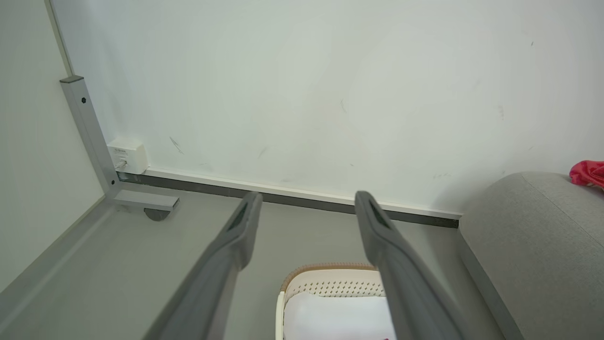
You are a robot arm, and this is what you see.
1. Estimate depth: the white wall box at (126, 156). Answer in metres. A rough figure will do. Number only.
0.68
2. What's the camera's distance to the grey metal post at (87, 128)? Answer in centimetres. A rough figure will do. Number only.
50
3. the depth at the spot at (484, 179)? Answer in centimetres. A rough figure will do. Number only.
73
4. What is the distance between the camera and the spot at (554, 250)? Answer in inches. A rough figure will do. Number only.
17
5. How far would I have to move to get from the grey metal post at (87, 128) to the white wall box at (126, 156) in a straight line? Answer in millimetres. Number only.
184
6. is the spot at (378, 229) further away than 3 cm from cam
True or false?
true
